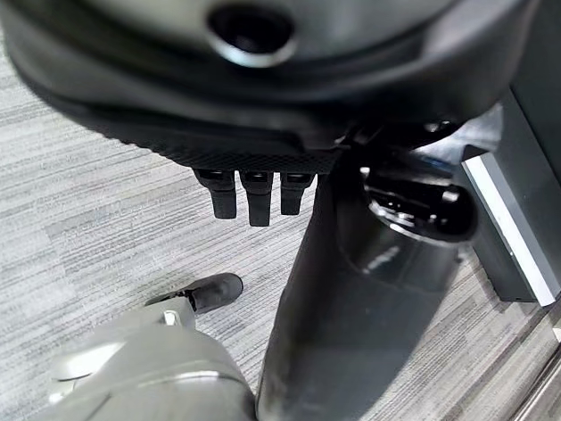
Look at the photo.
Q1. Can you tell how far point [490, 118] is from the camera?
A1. 0.076 metres.

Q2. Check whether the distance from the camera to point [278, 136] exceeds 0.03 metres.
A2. Yes

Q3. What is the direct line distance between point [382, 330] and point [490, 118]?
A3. Looks like 0.069 metres.

